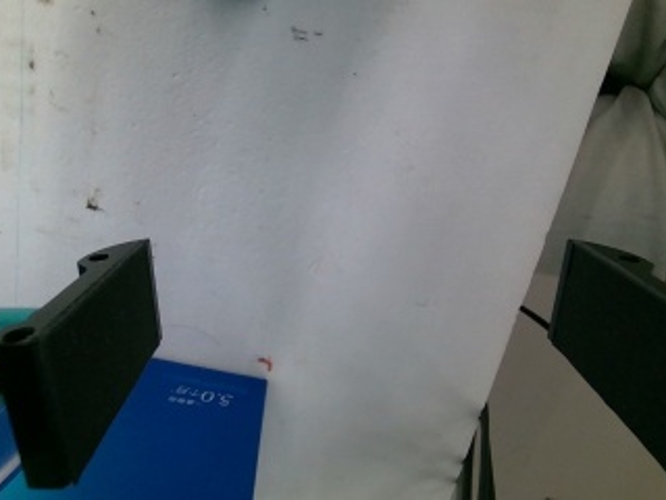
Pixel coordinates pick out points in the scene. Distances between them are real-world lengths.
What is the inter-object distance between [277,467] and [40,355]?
0.274m

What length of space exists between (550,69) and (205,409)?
10.13 inches

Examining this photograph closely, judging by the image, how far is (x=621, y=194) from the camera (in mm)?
381

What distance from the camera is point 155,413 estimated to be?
0.224 metres

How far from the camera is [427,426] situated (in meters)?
0.299

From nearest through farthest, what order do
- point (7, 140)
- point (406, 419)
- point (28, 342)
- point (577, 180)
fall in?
point (28, 342)
point (7, 140)
point (406, 419)
point (577, 180)

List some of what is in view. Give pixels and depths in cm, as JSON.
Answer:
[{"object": "blue box", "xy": [186, 438], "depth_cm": 21.5}]

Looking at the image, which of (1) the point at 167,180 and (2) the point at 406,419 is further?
(2) the point at 406,419

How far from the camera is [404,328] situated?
10.96 inches

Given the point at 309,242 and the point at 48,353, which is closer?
the point at 48,353

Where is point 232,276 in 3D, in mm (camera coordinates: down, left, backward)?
(15, 59, -261)

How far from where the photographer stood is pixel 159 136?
9.33 inches

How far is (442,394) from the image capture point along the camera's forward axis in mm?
293

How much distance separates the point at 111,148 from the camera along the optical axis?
0.776 ft

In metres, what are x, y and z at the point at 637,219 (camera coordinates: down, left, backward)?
(-0.025, -0.253, -0.384)

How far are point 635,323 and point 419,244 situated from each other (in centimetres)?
18.5

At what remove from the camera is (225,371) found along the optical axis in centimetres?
27.8

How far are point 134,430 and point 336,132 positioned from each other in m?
0.180
